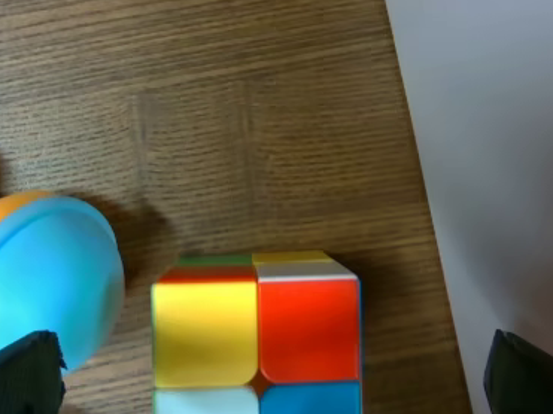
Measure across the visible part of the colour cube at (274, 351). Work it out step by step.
Actual span ~ 4.9 cm
Endpoints: (154, 351), (359, 351)
Apparent span = 359 - 154 = 205 px
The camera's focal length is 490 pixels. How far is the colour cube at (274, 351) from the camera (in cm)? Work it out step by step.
Depth = focal length * actual span / apparent span = 490 * 4.9 / 205 = 11.7 cm
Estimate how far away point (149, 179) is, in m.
0.165
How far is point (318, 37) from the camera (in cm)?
17.0
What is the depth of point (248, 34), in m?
0.168
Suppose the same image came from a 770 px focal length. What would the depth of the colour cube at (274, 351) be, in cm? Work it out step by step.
Depth = focal length * actual span / apparent span = 770 * 4.9 / 205 = 18.4 cm
